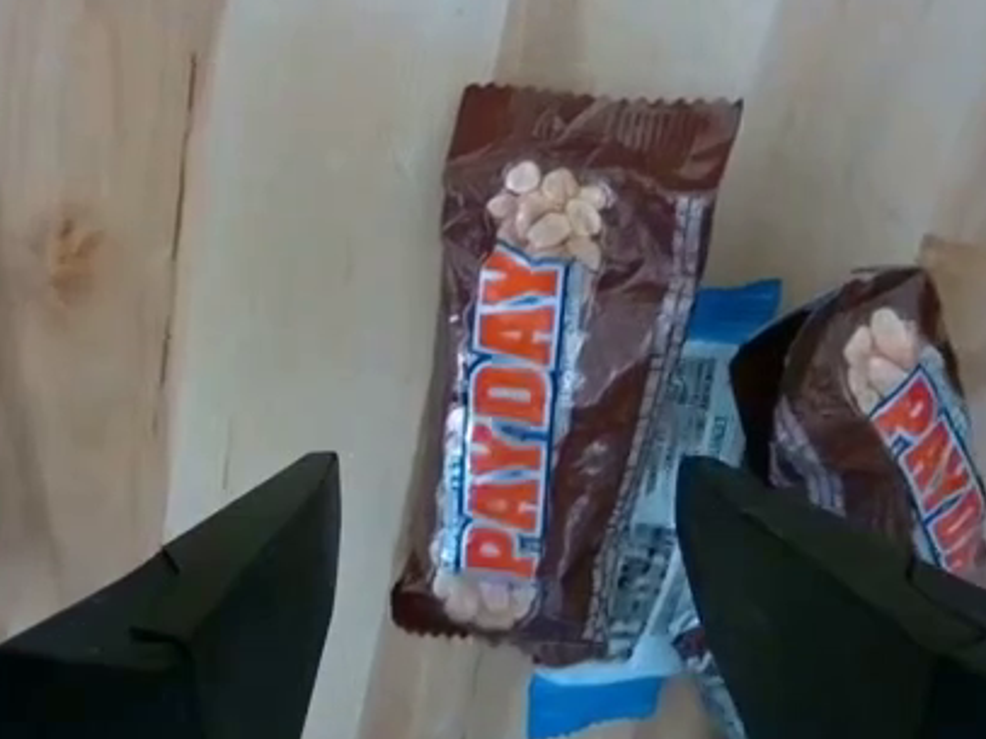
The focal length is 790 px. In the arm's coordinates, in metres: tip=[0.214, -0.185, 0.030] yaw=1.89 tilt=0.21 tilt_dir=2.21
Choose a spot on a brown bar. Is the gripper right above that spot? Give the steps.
Brown bar: at (563, 369)
Going straight down, the gripper lands at: (477, 432)
Gap right in the image ≈ 0.013 m
Gap up in the image ≈ 0.011 m
Image right, in the arm's axes = (cos(yaw), sin(yaw)) = (cos(1.89), sin(1.89)) = (-0.314, 0.949)
Image up, in the arm's axes = (-sin(yaw), cos(yaw)) = (-0.949, -0.314)
Move = gap right * image right + gap up * image up = 0.013 * (-0.314, 0.949) + 0.011 * (-0.949, -0.314) = (-0.015, 0.009) m
Target = tip + move = (0.214, -0.185) + (-0.015, 0.009) = (0.199, -0.176) m
Length of the move = sqrt((-0.015)^2 + 0.009^2) = 0.017 m
Lined up (within 0.02 m)? 0.017 < 0.02, so yes
